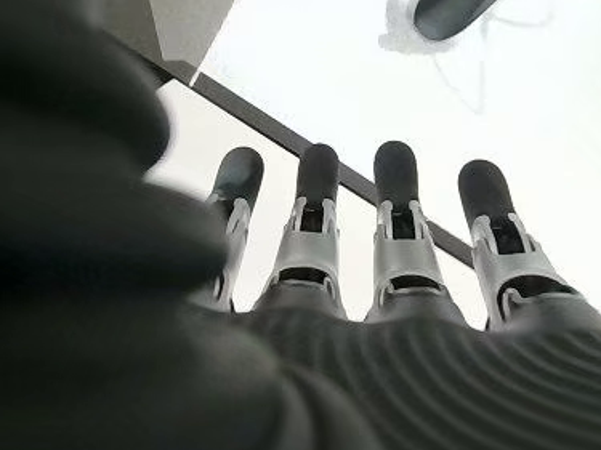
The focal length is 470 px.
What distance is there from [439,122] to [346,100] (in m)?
0.12

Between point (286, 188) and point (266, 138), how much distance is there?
0.08 metres

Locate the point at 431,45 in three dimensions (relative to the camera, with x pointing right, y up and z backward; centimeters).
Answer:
(15.2, 20.8, -52.6)

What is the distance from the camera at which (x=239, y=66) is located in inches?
22.88

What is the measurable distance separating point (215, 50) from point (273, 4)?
9.3cm

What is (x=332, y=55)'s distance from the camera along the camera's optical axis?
553 millimetres

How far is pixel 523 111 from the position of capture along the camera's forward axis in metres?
0.54

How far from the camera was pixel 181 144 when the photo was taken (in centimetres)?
46.6

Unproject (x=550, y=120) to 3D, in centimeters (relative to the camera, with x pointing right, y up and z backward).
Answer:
(29.2, 12.2, -53.7)

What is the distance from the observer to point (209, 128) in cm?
50.4

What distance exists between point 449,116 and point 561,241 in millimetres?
213

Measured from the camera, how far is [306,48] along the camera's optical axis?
0.56 metres

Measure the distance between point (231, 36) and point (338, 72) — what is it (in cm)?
14.0

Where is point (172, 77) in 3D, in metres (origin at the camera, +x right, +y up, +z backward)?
(-0.152, 0.175, -0.554)

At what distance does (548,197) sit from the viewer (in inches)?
22.60

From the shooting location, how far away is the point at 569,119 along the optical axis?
1.744ft

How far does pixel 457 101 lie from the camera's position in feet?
1.80

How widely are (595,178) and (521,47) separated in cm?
18.2
